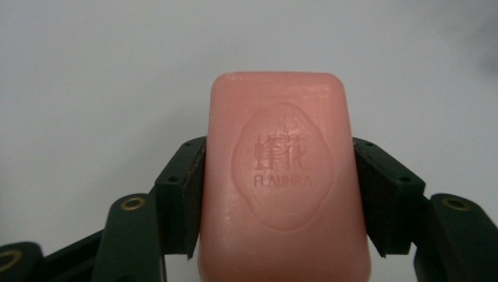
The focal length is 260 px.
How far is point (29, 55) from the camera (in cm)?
19.1
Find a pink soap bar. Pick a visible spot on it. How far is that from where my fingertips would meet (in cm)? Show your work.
Where the fingertips would meet: at (270, 158), depth: about 11.4 cm
Pink soap bar: at (282, 225), depth: about 7.4 cm
Ahead = object depth - fingertip depth = 7.4 - 11.4 = -4.0 cm
Right of the fingertips: about 0.0 cm
Down from the fingertips: about 1.7 cm
Straight-line distance = sqrt(ahead^2 + right^2 + down^2) = sqrt((-4.0)^2 + 0.0^2 + 1.7^2) = 4.3 cm
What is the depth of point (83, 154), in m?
0.16
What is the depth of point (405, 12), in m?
0.22
